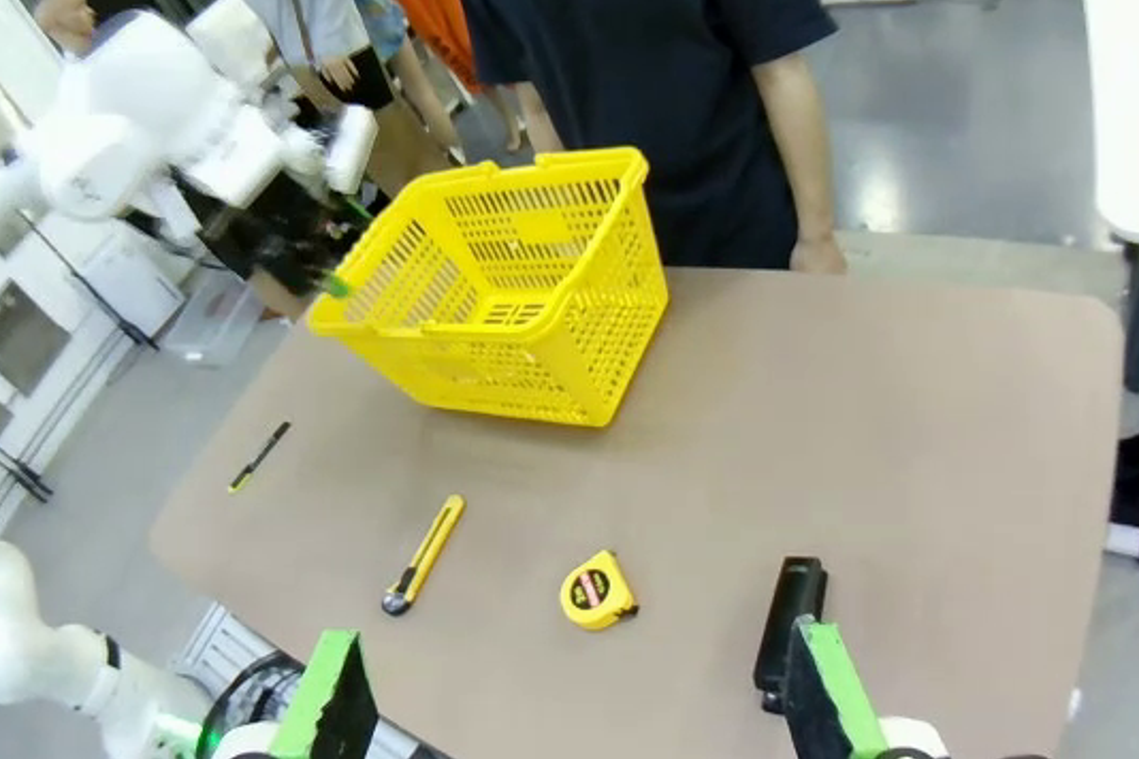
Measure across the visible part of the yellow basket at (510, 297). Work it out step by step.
Physical size ≈ 28.9 cm
Edge pixels: (487, 163), (487, 412)
Apparent size = 412 - 163 = 249 px
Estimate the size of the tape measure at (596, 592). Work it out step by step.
Physical size ≈ 6.0 cm
Edge pixels: (563, 609), (624, 579)
Apparent size = sqrt((624 - 563)^2 + (609 - 579)^2) = 68 px
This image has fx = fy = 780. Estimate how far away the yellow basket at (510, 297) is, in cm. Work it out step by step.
Depth = focal length * physical size / apparent size = 780 * 28.9 / 249 = 90.5 cm
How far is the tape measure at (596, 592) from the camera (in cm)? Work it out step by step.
Depth = focal length * physical size / apparent size = 780 * 6.0 / 68 = 68.8 cm
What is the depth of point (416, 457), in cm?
90.3
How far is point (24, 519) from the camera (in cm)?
336.7
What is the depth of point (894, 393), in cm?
66.5
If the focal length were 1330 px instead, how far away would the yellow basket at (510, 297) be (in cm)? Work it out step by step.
Depth = focal length * physical size / apparent size = 1330 * 28.9 / 249 = 154.4 cm
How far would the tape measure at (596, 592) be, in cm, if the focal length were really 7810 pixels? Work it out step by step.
Depth = focal length * physical size / apparent size = 7810 * 6.0 / 68 = 689.1 cm
